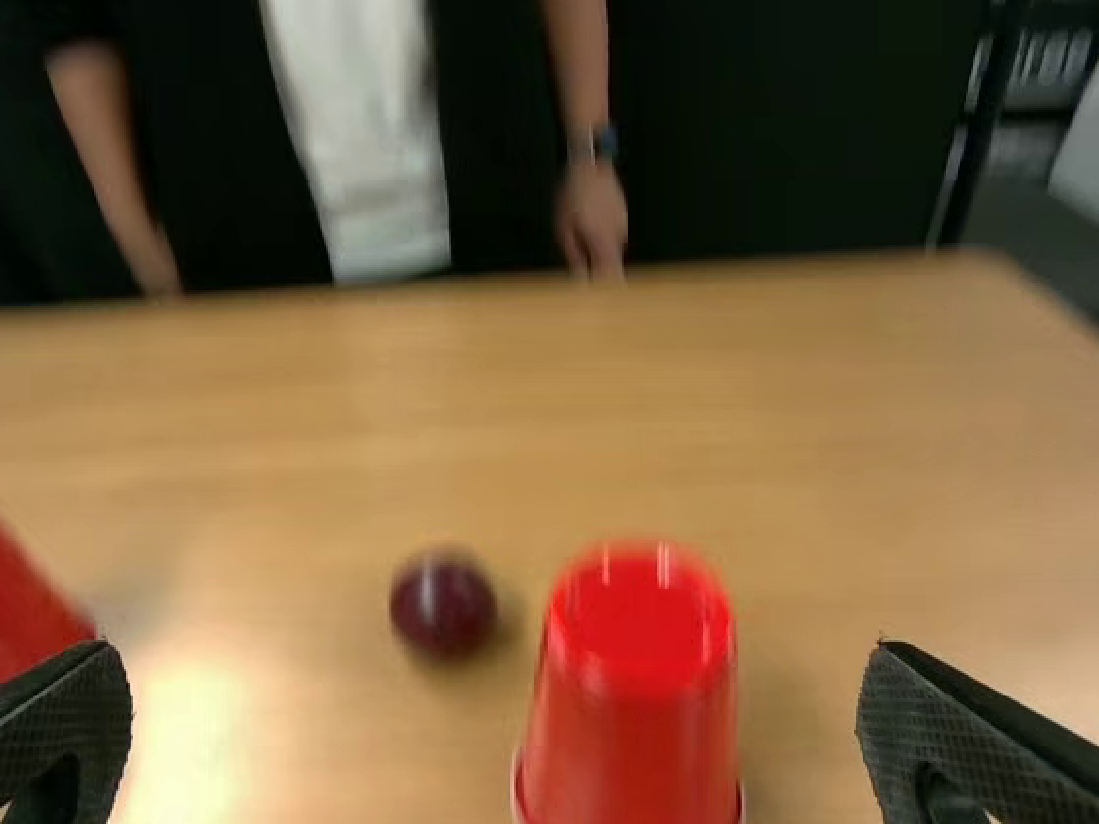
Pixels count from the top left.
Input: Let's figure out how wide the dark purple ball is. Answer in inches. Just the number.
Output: 2.0
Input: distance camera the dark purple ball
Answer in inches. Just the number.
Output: 14.0
